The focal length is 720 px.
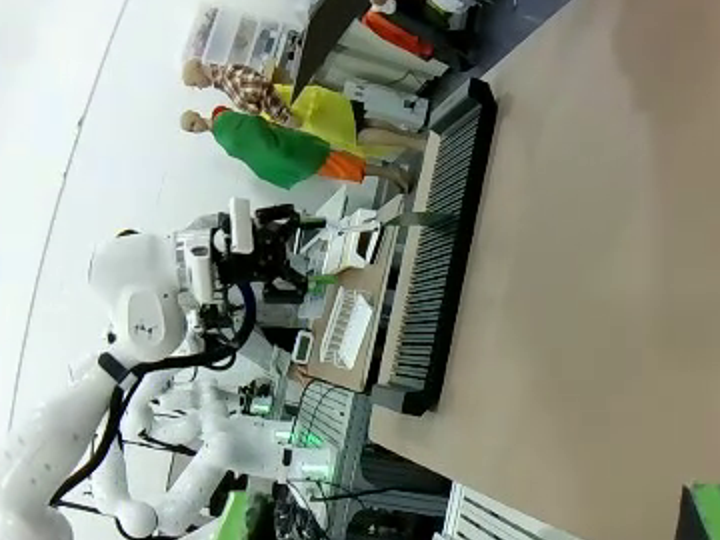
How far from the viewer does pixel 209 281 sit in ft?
3.211

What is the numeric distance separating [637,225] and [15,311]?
537.3 cm

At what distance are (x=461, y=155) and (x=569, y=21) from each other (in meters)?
0.276

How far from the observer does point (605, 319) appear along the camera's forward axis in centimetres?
59.1

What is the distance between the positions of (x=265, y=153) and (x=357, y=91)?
874 mm

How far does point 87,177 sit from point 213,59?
4.553 ft

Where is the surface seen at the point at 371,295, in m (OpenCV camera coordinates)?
(0.032, 0.075, 2.183)

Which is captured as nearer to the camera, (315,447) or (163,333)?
(163,333)

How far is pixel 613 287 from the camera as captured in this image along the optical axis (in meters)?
0.593

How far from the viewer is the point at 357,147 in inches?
199.90

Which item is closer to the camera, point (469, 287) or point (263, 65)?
point (469, 287)

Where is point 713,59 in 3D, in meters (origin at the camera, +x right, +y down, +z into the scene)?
(0.278, -0.173, 0.512)

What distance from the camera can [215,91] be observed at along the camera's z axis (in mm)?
5679

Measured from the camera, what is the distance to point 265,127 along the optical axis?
510.0 centimetres

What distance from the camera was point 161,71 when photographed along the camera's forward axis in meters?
5.555

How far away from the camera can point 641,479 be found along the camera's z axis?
0.484 metres

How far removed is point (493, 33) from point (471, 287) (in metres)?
3.652

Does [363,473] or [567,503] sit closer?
[567,503]

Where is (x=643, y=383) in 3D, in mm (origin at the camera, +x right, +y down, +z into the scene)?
(214, 86, 514)

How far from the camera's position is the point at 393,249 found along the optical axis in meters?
2.109

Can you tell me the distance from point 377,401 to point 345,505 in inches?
45.40

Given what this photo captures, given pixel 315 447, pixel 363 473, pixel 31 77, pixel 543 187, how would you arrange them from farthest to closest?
pixel 31 77 > pixel 315 447 > pixel 363 473 > pixel 543 187

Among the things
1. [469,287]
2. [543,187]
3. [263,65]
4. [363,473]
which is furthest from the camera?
[263,65]
